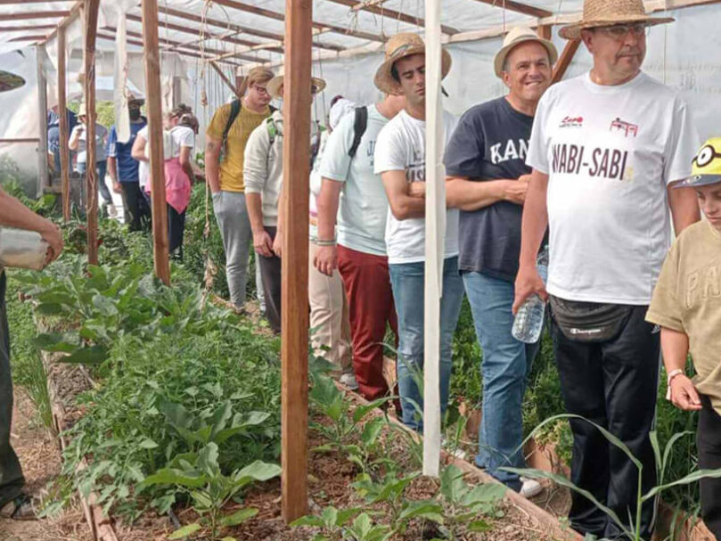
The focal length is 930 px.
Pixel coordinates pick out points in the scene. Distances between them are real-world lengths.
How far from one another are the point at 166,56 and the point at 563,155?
49.3 ft

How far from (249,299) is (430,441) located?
227 inches

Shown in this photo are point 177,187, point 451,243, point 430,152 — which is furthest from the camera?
point 177,187

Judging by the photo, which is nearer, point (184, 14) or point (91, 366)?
point (91, 366)

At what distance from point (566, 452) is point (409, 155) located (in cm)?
148

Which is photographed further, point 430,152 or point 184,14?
point 184,14

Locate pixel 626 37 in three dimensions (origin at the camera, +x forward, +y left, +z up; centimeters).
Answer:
(300, -86, 76)

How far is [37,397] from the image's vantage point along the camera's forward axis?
4.78 metres

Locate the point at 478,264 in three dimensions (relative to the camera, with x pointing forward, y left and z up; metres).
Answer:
(3.74, -0.47, 0.03)

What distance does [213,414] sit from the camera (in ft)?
11.1

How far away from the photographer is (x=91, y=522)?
3314 millimetres

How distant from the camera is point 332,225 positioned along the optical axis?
4.66 m

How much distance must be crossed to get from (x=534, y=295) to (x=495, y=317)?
0.30 m

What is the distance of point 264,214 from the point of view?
644cm

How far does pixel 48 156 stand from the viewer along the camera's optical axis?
14.8 m

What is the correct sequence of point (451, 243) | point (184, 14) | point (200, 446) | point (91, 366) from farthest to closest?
1. point (184, 14)
2. point (91, 366)
3. point (451, 243)
4. point (200, 446)

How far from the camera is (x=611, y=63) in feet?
10.00

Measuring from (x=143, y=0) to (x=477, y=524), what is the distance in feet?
13.5

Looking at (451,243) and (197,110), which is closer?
(451,243)

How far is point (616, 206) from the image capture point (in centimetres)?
302

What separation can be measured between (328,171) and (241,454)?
176cm

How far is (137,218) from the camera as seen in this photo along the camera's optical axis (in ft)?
32.6

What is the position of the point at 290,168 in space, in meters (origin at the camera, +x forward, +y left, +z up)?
(2.74, 0.20, 0.30)
